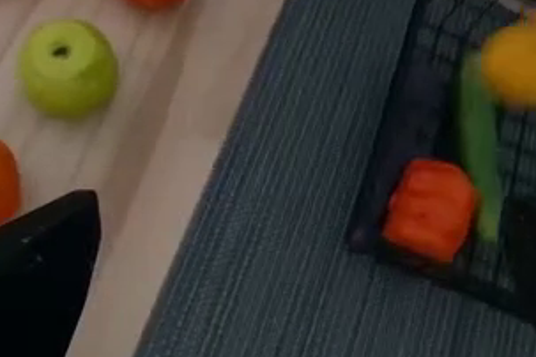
Q1. Suppose the orange-red pepper at [434, 200] gets flicked horizontally so it crosses the whole picture before leaving. Does it go right or left?
[A] left
[B] right
A1. [A] left

Q2. If this picture were projected onto a translucent screen, which side would the green cucumber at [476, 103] be on for someone watching from behind it: left or right?
[A] left
[B] right
A2. [A] left

Q3. Drag the green cucumber horizontally toward the nearest side edge of the frame. Which of its sides is at the back, left or right?
[A] left
[B] right
A3. [A] left

Q4. If you slide a sheet of paper down over the printed photo from its top edge, which of the green cucumber or the orange-red pepper at [434, 200] gets hidden first?
[A] the green cucumber
[B] the orange-red pepper
A4. [A] the green cucumber

Q5. If the image were displayed upside down on a monitor, which of the green cucumber or the orange-red pepper at [434, 200] would a viewer see further up the screen?
[A] the green cucumber
[B] the orange-red pepper
A5. [B] the orange-red pepper

